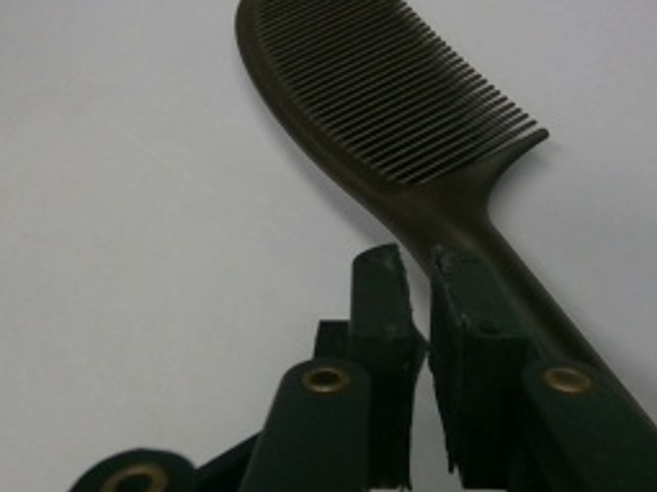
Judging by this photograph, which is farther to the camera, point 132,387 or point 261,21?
point 261,21

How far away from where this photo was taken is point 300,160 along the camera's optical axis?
0.15 metres

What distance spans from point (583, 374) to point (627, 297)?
64 millimetres

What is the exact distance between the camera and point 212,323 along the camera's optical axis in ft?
0.46

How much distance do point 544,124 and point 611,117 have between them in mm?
16

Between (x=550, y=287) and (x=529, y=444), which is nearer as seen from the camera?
(x=529, y=444)

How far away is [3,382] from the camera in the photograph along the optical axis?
14.9 centimetres

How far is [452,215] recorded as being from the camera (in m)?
0.11

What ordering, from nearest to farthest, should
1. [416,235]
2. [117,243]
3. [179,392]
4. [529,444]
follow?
[529,444]
[416,235]
[179,392]
[117,243]

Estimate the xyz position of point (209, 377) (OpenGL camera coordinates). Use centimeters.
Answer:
(-2.8, -3.1, -13.5)

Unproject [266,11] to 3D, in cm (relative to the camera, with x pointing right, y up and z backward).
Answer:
(-1.9, 7.2, -17.6)

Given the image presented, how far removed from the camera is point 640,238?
0.12 metres

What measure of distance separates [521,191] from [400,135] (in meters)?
0.03

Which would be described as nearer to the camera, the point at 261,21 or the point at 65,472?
the point at 65,472

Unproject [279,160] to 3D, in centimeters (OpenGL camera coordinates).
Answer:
(-1.3, 2.3, -15.7)

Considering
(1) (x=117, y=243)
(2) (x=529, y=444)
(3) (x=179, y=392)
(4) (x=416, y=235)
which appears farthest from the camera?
(1) (x=117, y=243)

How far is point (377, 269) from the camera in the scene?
0.09 meters

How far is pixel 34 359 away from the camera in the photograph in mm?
150

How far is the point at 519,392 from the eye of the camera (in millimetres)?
66

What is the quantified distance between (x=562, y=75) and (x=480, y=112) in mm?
26

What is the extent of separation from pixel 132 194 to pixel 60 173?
2.8 centimetres

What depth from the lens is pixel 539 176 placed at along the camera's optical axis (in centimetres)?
13.5

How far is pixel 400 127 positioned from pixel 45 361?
11.0 centimetres
